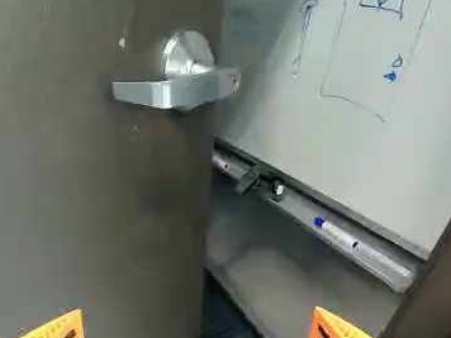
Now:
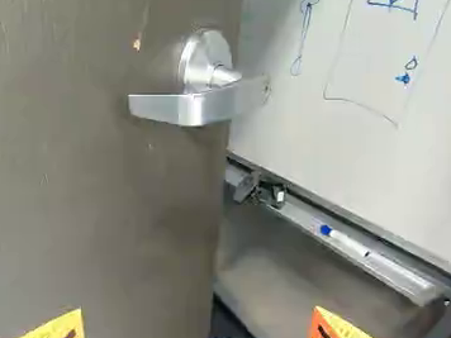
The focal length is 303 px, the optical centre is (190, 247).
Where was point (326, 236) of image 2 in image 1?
[319, 227]
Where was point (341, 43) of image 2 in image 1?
[335, 43]
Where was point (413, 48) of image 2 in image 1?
[399, 47]
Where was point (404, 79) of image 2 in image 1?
[391, 76]
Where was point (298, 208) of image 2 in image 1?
[295, 201]
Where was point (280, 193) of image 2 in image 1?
[280, 186]
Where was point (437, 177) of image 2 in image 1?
[419, 171]
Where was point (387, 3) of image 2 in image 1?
[376, 4]
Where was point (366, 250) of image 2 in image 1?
[354, 240]
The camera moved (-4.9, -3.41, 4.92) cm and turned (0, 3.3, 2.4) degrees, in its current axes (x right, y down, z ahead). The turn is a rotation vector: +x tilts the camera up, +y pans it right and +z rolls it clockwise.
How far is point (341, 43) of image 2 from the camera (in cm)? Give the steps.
Match in image 1: (335, 43)
Lens distortion: small
With the camera's turn undone = (335, 43) rotated by (0, -3.3, -2.4) degrees = (306, 43)
Parallax in x = 306 − 341 = -35 px
Pixels from centre = 306 − 190 = 116 px
Depth = (focal length × move right − pixels from centre × move ahead) / parallax = (303 × (-4.9) − 116 × 4.92) / (-35) = (-1484.7 − 570.72) / (-35) = -2055.42 / (-35) = 58.7 cm
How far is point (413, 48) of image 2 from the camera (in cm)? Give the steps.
Match in image 1: (399, 47)
Lens distortion: too large to triangulate
Estimated depth ≈ 48.2 cm
